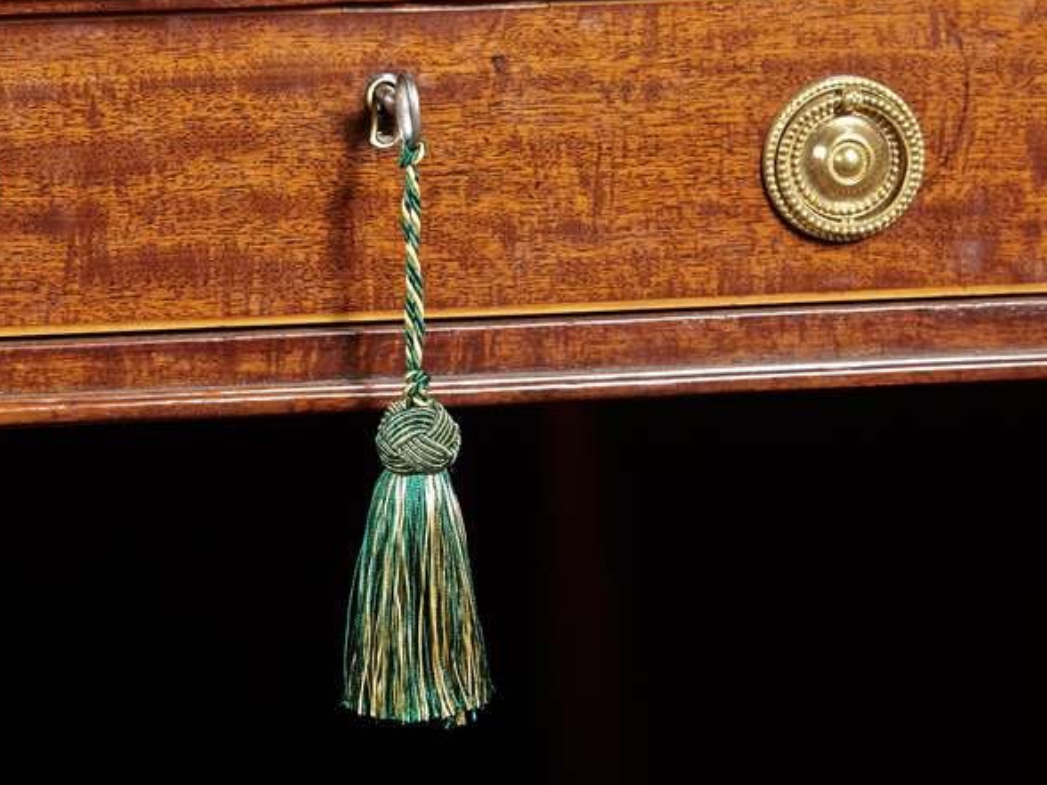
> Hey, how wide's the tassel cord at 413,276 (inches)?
Approximately 0.2 in.
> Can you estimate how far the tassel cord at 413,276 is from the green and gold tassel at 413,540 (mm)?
Approximately 78 mm.
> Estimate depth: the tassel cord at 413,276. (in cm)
Approximately 68.7 cm.
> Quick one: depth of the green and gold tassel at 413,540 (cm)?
Approximately 70.1 cm.
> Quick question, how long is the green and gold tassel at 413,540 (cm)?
Approximately 18.9 cm.
